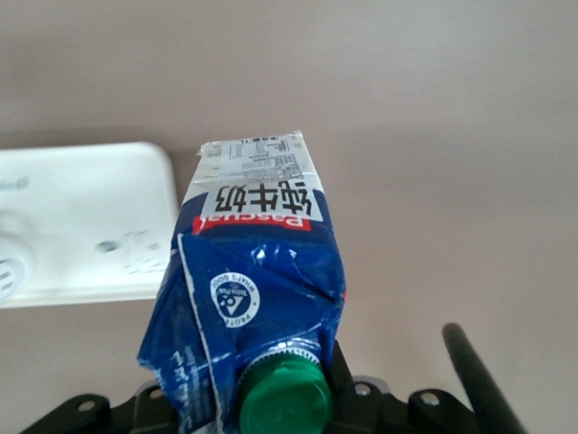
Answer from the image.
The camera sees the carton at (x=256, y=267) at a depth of 4.7 inches.
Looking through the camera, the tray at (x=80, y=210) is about 19.4 inches away.
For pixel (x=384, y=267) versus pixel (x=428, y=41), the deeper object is pixel (x=384, y=267).
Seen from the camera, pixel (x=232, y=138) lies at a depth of 18.5 inches.
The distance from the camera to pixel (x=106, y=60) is 17.2 inches.
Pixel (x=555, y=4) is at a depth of 16.8 inches.
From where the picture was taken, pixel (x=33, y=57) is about 17.1 inches away.
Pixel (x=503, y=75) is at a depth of 17.8 inches.
